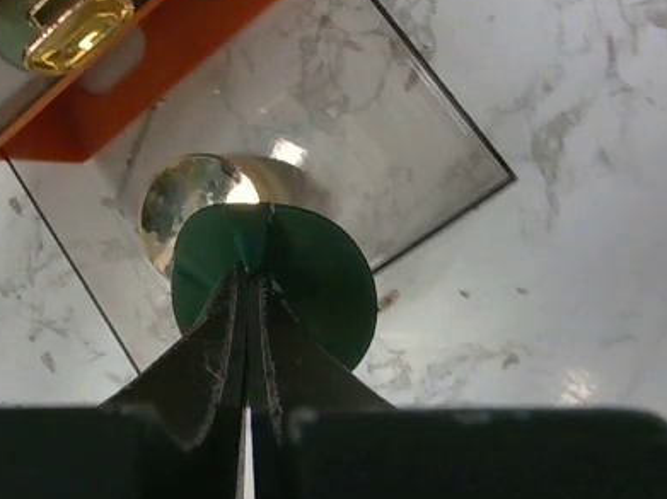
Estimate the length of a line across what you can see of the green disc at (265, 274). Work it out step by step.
Actual span ≈ 4.7 cm
Edge pixels: (175, 255), (375, 299)
Span in pixels = sqrt((375 - 175)^2 + (299 - 255)^2) = 205 px
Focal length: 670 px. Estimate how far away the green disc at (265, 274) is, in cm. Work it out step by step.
Distance = focal length * actual span / span in pixels = 670 * 4.7 / 205 = 15.4 cm
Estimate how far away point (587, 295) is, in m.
0.27
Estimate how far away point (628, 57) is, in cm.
26.2
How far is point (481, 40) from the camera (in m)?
0.28
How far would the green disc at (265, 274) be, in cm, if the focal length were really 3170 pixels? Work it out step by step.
Distance = focal length * actual span / span in pixels = 3170 * 4.7 / 205 = 72.7 cm
